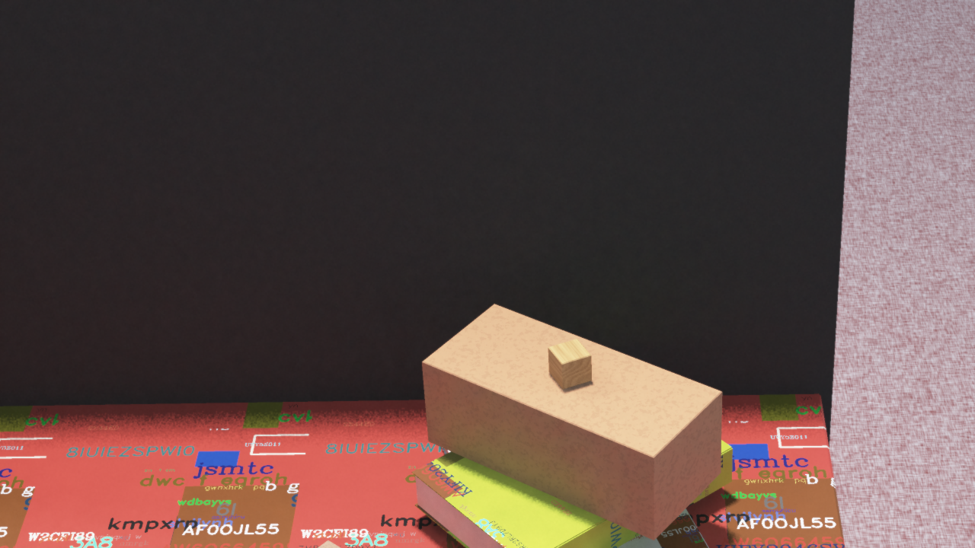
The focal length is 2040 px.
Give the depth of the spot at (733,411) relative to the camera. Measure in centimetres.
177cm

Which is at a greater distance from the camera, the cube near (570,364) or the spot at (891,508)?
the spot at (891,508)

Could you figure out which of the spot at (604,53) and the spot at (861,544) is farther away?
the spot at (861,544)

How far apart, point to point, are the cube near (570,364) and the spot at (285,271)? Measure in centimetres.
29cm

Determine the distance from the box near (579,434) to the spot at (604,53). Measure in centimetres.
30cm

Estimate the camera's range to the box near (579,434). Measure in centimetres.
156cm

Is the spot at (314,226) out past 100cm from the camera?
yes

